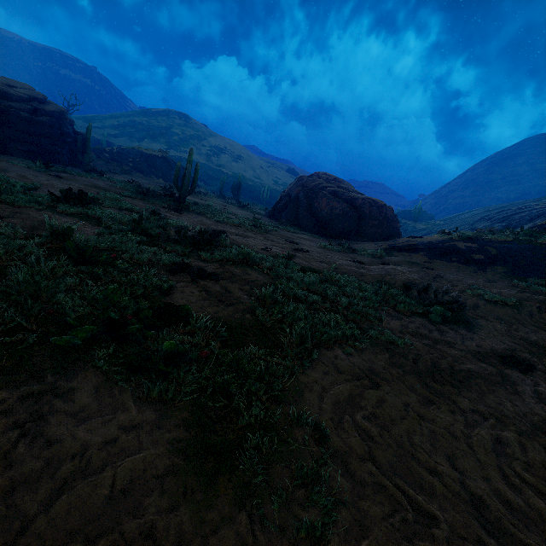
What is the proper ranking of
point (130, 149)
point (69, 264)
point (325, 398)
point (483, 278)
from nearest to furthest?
point (325, 398), point (69, 264), point (483, 278), point (130, 149)

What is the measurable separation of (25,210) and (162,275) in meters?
4.43

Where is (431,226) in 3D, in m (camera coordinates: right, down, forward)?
(27.95, -8.21, 48.22)

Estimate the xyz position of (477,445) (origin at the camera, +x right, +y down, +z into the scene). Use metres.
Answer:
(1.88, 1.59, 2.52)

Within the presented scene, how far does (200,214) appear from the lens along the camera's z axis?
13398 mm

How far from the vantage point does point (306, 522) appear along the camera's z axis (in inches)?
60.0

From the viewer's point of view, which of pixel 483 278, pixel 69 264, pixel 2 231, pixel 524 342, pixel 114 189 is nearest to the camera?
pixel 69 264

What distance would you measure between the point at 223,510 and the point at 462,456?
211cm

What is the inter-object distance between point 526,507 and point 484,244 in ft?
46.6

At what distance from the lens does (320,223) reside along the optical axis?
19312 mm

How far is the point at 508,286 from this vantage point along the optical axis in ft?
32.5

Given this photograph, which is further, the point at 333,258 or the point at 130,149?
the point at 130,149

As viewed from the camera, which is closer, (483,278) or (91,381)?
(91,381)

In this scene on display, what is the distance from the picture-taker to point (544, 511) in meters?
1.99

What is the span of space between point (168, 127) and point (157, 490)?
8169 centimetres

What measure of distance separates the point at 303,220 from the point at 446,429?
18.3 meters

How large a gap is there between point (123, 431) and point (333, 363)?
227 cm

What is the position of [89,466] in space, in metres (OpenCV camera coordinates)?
(-1.03, 1.08, 1.53)

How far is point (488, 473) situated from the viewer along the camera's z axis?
223cm

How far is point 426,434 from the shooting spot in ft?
8.16

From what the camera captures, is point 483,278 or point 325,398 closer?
point 325,398

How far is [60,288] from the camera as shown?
3.15m

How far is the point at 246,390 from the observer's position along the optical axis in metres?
2.42
